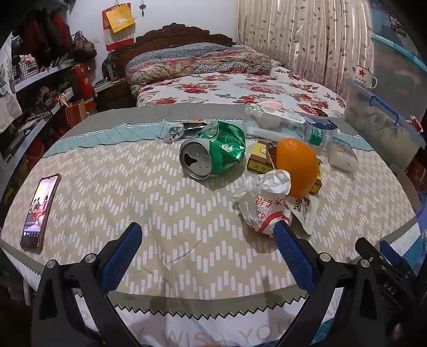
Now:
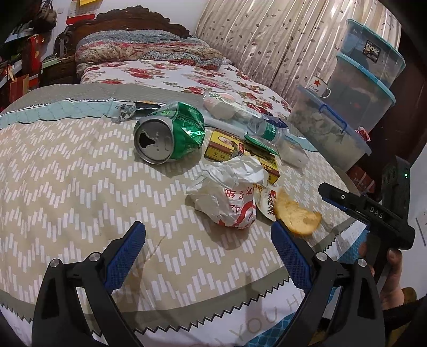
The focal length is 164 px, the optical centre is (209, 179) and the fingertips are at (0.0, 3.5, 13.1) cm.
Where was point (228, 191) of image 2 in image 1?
[258, 199]
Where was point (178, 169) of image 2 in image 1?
[221, 182]
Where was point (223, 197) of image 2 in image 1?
[253, 204]
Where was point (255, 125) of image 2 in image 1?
[303, 130]
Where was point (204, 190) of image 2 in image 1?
[241, 200]
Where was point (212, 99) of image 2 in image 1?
[253, 111]
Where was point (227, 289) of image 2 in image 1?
[247, 293]
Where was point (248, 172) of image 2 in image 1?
[275, 184]
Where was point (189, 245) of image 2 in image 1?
[220, 250]
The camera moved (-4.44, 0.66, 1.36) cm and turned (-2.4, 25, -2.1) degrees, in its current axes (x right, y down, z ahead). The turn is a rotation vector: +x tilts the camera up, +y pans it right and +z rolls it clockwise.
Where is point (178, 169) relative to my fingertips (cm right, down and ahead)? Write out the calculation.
In image 1: (221, 182)
Lens distortion: small
Without the rotation = (221, 182) rotated by (2.4, -25, 2.1) degrees = (147, 174)
Disparity in x = 147 - 178 = -31 px
Pixels from centre = 147 - 209 = -62 px
Depth = (focal length * move right - pixels from centre * move ahead) / disparity = (164 * (-4.44) - (-62) * 1.36) / (-31) = (-728.16 - (-84.32)) / (-31) = -643.84 / (-31) = 20.8 cm
Right of the camera = (x - centre x) * depth / focal length = (178 - 209) * 20.8 / 164 = -3.9 cm
Down from the camera = (y - centre y) * depth / focal length = (169 - 179) * 20.8 / 164 = -1.3 cm
From the fingertips = (right, down, depth) - fingertips = (-3.9, -1.3, 20.8) - (0.0, 3.5, 13.1) = (-3.9, -4.8, 7.7) cm
Is that point where the fingertips would close? no
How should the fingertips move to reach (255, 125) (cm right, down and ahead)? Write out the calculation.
In image 1: (303, 130)
Lens distortion: too large to triangulate
Estimated depth ~ 32.6 cm
Right of the camera ~ 9.9 cm
Down from the camera ~ -11.5 cm
From the fingertips = (right, down, depth) - fingertips = (9.9, -11.5, 32.6) - (0.0, 3.5, 13.1) = (9.9, -15.0, 19.5) cm
Is that point where the fingertips would close? no
